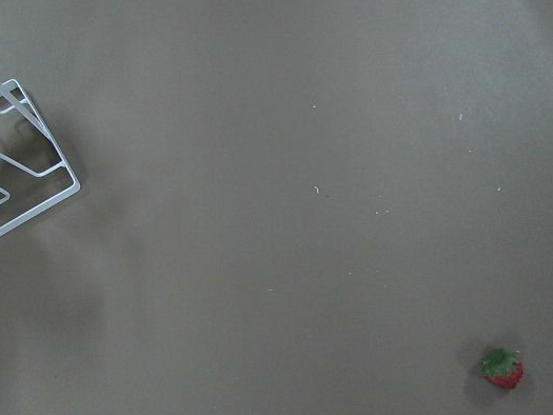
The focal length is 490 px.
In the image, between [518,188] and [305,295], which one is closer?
[305,295]

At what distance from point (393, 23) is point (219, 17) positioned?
0.602ft

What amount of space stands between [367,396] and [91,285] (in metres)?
0.26

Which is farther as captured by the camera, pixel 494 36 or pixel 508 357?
pixel 494 36

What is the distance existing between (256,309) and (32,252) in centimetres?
21.2

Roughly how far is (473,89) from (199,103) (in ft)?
0.91

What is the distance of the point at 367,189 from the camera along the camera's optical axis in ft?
1.55

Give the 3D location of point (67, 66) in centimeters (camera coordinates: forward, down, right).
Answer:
(48.9, -14.3, -21.2)

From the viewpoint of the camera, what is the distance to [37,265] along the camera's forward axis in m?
0.44

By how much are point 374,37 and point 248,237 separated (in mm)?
251

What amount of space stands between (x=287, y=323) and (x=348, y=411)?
0.290 ft

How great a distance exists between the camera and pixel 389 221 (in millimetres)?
465

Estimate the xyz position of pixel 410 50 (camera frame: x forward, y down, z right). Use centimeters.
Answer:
(51.4, -16.4, 13.9)

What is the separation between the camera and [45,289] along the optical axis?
433 mm

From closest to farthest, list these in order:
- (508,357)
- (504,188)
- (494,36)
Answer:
(508,357)
(504,188)
(494,36)

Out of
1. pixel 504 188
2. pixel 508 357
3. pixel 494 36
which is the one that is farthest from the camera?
pixel 494 36

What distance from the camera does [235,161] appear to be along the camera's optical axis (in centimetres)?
47.3

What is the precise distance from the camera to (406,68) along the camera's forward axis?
50.8 centimetres

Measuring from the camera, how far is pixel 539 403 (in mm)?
431

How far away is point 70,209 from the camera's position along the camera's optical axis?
1.486ft

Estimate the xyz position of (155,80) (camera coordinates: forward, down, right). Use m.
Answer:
(0.490, -0.128, -0.123)

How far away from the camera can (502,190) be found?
479mm
